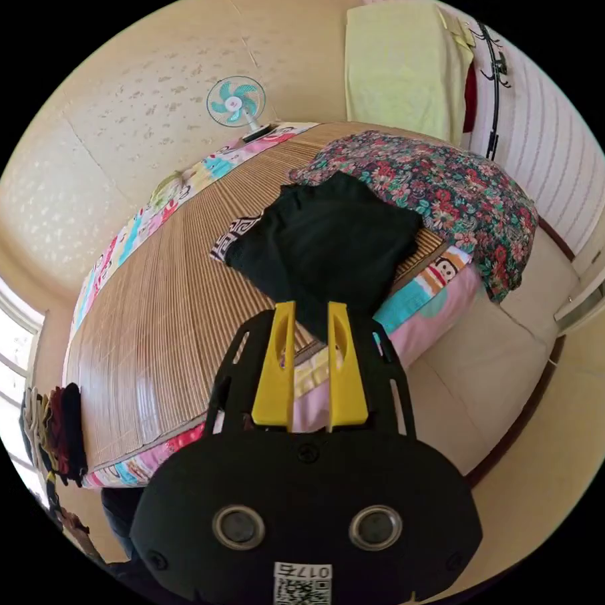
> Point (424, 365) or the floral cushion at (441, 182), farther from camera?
Point (424, 365).
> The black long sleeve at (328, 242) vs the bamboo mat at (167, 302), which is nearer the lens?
The black long sleeve.
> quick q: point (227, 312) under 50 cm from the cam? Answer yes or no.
Yes.
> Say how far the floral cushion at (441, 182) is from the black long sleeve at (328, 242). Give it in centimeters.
Around 30.1 cm.
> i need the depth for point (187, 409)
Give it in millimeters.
Around 294 mm.
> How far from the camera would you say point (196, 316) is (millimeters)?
Around 395 mm.
